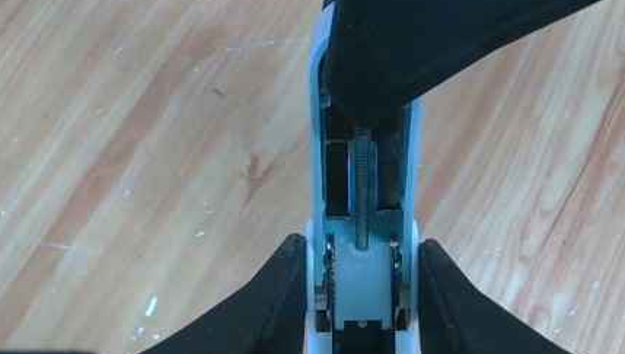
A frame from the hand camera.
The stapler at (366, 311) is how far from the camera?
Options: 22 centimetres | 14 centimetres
14 centimetres
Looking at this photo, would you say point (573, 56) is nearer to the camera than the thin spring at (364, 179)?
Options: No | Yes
No
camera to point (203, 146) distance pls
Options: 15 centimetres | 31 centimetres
31 centimetres
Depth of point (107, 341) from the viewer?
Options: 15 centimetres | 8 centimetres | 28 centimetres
28 centimetres
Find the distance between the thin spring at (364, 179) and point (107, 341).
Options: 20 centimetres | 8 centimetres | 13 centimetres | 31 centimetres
20 centimetres
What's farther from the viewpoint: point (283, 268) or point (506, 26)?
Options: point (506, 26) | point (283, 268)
point (283, 268)
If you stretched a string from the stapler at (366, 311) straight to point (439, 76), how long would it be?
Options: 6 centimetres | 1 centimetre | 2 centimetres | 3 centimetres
6 centimetres
